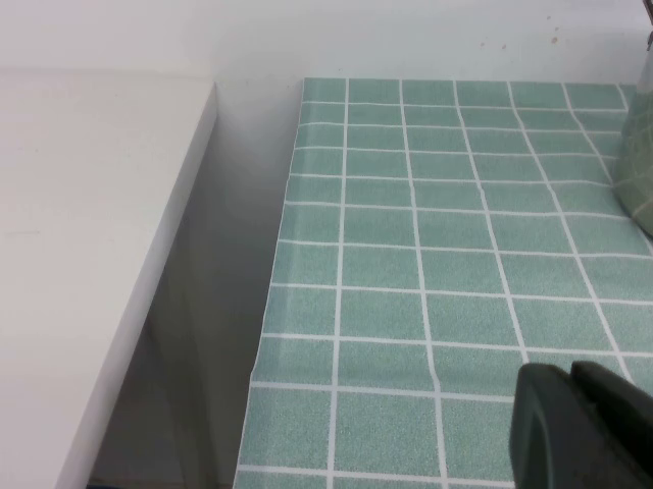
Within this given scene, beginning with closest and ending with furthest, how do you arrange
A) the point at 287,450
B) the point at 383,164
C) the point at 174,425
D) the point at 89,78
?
1. the point at 287,450
2. the point at 383,164
3. the point at 89,78
4. the point at 174,425

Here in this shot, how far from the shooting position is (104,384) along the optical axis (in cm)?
31.4

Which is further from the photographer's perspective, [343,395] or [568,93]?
[568,93]

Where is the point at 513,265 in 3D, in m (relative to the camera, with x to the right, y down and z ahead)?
(0.116, 0.007, 0.375)

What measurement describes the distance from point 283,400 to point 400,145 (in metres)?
0.259

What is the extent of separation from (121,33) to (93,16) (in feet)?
0.086

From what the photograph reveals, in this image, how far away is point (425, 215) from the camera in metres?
0.415

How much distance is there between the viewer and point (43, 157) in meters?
0.465

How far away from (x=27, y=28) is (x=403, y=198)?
0.375 metres

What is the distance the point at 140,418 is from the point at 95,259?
46.8cm

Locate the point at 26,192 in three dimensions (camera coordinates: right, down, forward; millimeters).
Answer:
(-205, -43, 430)

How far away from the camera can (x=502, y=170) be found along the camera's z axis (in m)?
0.458

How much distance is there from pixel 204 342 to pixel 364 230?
18.20 inches

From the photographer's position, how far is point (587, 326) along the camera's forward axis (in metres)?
0.336

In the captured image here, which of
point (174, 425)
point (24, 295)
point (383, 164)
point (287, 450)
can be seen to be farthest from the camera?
point (174, 425)

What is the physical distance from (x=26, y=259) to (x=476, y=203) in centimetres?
29.2

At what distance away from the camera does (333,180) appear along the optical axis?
44.8 centimetres

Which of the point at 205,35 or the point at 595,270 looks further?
the point at 205,35

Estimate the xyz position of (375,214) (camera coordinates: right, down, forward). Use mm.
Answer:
(36, -26, 416)

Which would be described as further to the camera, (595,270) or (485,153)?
(485,153)

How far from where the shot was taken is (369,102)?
54.4cm

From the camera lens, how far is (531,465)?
101 millimetres

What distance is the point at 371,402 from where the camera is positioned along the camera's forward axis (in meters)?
0.296
